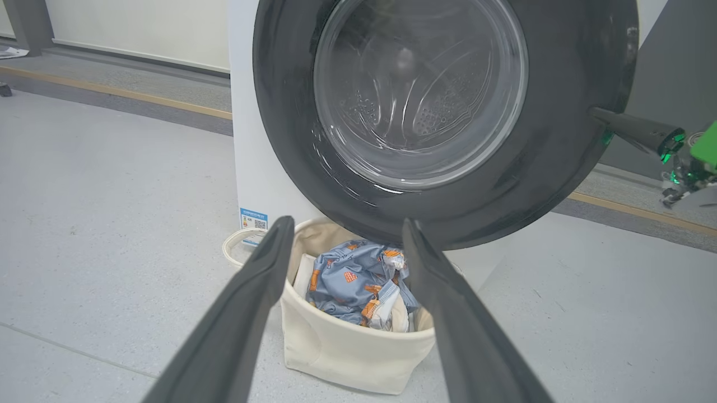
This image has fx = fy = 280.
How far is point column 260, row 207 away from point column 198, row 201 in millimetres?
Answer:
371 millimetres
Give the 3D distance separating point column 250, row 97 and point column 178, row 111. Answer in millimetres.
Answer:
1078 millimetres
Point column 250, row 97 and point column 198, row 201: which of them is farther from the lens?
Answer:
Point column 198, row 201
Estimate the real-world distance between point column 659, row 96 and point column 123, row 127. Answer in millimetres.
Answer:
2406 millimetres
